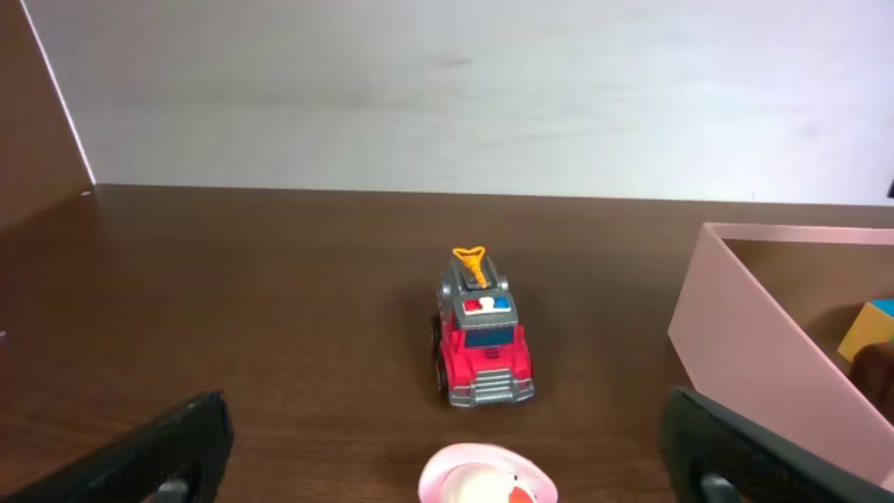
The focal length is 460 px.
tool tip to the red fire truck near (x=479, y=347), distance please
20.5 centimetres
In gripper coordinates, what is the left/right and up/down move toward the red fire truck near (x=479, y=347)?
right 2.1 centimetres, down 11.4 centimetres
